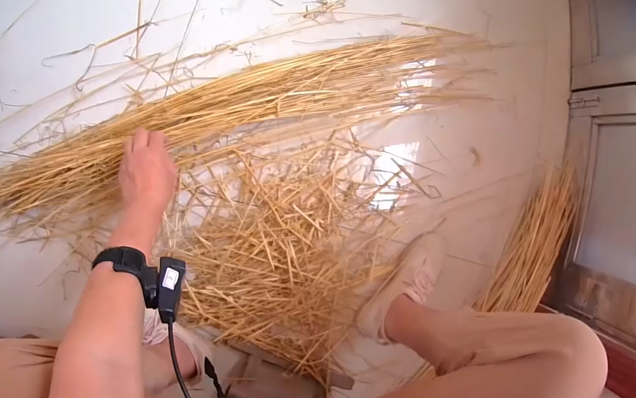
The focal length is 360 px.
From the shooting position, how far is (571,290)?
640mm

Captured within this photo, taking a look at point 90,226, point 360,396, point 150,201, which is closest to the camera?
point 150,201

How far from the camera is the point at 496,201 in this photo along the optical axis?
2.330 feet

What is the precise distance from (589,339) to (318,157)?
0.498 metres

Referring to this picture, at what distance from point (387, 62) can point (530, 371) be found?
1.821ft

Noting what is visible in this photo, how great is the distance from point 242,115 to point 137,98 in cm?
19.4

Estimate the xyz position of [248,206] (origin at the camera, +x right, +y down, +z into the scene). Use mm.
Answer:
(-115, 12, 582)

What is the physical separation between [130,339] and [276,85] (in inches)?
17.59

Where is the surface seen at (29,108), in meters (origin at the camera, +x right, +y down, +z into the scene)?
(-0.536, -0.196, 0.493)

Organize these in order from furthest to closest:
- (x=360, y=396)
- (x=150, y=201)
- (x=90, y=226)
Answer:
(x=360, y=396)
(x=90, y=226)
(x=150, y=201)

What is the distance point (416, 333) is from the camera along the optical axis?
0.472 m

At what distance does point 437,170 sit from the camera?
2.222 ft

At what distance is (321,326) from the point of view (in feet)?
2.089

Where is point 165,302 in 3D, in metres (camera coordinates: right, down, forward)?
(-0.155, 0.102, 0.325)

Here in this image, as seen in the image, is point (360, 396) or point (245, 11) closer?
point (245, 11)

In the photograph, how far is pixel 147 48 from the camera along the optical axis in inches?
21.43

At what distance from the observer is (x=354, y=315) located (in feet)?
2.131

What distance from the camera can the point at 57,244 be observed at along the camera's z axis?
52.4 centimetres

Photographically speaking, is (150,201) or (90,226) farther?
(90,226)

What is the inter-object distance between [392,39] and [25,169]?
2.333 feet

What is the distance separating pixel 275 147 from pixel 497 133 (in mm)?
484

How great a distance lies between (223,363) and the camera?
0.607 m
